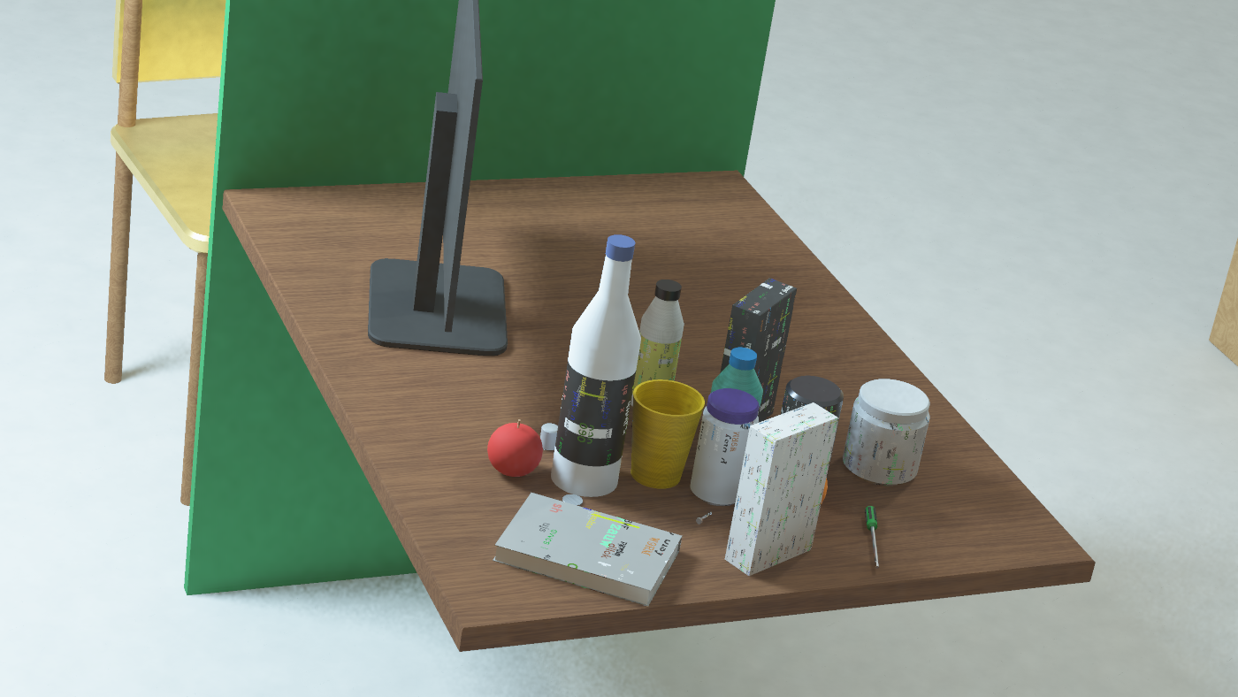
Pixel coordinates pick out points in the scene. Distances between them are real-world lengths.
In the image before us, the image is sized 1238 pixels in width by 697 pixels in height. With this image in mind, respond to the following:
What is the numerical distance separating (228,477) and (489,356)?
68.1cm

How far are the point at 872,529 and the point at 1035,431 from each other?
1692 mm

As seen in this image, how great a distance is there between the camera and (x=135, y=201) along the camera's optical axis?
15.794 ft

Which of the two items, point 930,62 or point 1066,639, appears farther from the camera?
point 930,62

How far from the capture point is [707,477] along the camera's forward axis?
2.88 m

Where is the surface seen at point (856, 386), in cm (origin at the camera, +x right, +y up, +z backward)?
(29.3, -4.8, -319.6)

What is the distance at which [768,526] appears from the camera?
276.8 cm

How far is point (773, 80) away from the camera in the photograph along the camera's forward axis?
5773 millimetres

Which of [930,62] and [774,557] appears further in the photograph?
[930,62]

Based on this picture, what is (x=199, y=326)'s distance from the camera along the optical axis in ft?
12.44

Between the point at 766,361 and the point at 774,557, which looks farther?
the point at 766,361

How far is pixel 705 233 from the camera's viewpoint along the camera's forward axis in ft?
11.55

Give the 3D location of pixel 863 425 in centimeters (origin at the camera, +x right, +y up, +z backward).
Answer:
(28.1, -8.9, -296.8)

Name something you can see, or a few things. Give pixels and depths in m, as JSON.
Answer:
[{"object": "screwdriver", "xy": [872, 527], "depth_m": 2.894}, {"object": "box", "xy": [781, 488], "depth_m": 2.753}]

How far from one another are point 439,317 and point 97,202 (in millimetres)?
1783

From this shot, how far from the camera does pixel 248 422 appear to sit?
3.63 meters

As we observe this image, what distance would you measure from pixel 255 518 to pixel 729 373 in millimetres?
1043

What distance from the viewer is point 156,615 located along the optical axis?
3.68 metres
